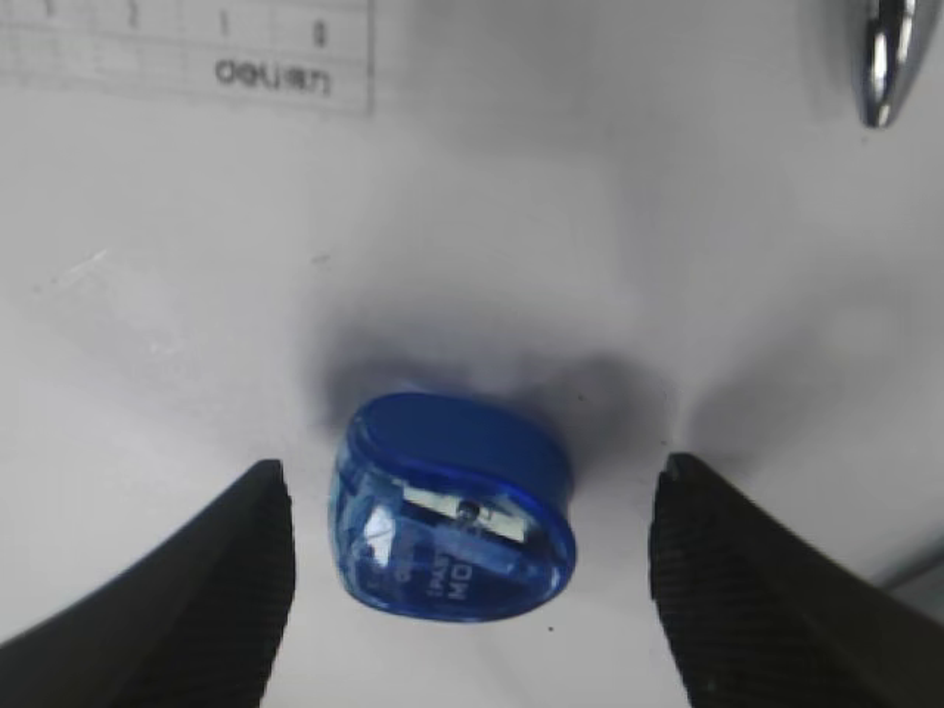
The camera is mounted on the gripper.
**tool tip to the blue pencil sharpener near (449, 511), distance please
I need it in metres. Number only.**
0.010

